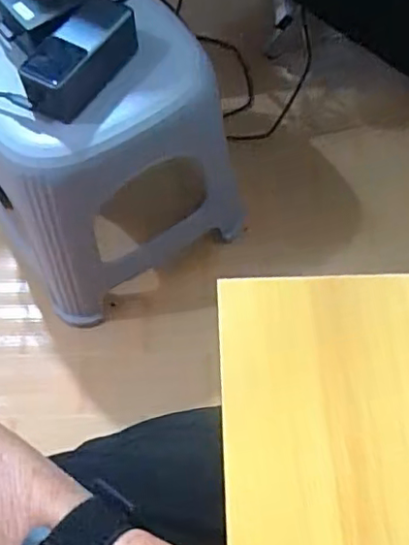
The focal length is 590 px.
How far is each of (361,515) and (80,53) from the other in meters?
0.491

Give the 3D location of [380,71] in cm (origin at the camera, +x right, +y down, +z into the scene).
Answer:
(28.2, -32.3, 97.1)

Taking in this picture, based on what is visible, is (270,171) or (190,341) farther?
(270,171)

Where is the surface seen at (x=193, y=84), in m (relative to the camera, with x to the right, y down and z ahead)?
(-0.012, -0.198, 0.631)

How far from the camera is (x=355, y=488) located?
0.841 ft

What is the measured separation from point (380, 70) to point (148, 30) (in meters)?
0.462

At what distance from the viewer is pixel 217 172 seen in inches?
29.66

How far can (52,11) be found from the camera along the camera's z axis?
61.3cm

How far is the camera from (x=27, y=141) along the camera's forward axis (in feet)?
1.947

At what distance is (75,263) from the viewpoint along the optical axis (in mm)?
731

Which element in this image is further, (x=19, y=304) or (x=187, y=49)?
(x=19, y=304)

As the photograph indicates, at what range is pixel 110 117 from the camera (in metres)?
0.596

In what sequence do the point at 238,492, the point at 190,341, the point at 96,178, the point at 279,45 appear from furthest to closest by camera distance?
the point at 279,45, the point at 190,341, the point at 96,178, the point at 238,492

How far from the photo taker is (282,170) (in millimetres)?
916

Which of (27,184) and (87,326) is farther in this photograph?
(87,326)

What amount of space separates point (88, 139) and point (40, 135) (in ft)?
0.166

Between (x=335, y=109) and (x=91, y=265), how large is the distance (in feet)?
1.619

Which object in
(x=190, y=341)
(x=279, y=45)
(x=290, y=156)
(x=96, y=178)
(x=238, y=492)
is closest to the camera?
(x=238, y=492)

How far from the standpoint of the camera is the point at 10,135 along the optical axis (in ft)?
1.959

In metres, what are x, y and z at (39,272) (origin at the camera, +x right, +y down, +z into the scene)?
(-0.213, -0.001, 0.755)

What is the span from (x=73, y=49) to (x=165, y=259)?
303 mm

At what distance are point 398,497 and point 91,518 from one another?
130mm

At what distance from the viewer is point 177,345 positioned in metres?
0.788
